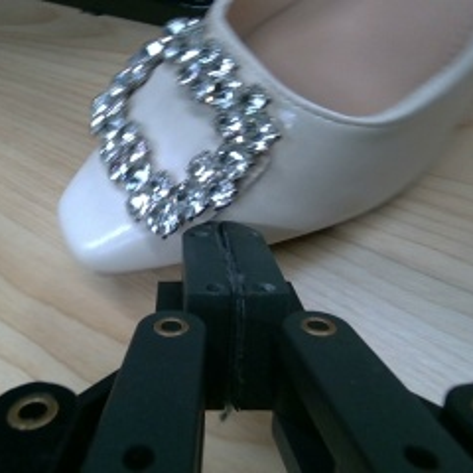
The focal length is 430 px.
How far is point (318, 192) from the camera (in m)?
0.108
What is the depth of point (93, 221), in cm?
12.0
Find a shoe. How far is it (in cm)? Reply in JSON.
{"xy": [294, 103], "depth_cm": 9.7}
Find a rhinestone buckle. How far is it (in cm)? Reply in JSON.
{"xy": [166, 202], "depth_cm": 10.0}
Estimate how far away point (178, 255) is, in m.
0.100
